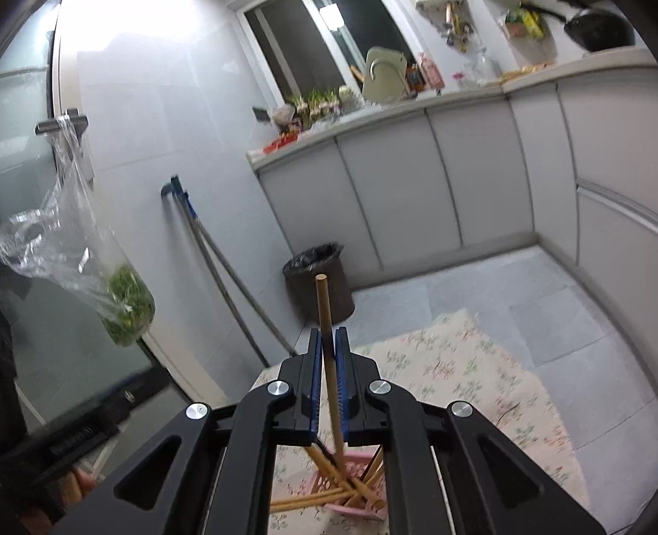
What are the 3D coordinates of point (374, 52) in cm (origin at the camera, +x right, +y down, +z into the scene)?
(24.7, -116.0, 104.5)

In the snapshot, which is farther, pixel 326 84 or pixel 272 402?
pixel 326 84

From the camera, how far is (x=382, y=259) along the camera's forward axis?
1.237m

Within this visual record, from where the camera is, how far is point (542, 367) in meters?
0.519

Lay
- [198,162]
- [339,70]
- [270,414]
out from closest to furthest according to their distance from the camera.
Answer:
1. [270,414]
2. [198,162]
3. [339,70]

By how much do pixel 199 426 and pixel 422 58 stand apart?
1.877m

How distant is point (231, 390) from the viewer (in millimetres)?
697

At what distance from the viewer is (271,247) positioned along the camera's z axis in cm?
114.7

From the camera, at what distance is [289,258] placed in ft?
4.162

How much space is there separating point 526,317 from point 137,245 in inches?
47.07

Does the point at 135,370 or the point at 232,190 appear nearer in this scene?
the point at 135,370

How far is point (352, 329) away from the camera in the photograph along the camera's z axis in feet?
3.560

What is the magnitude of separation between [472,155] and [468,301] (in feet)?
2.015

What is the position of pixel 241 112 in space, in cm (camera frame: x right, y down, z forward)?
(-45.2, -80.7, 113.9)

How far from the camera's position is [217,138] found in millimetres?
922

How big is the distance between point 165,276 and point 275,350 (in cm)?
53.9

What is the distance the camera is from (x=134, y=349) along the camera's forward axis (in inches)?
14.85

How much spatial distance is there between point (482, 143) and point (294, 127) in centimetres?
114.9

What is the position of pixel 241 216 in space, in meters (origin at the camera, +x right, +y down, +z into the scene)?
(-0.348, -0.202, 0.990)

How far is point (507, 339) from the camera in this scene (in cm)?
67.7

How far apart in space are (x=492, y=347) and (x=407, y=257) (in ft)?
2.718

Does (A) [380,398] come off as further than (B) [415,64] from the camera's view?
No

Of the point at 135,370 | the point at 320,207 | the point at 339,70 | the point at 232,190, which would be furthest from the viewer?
the point at 339,70
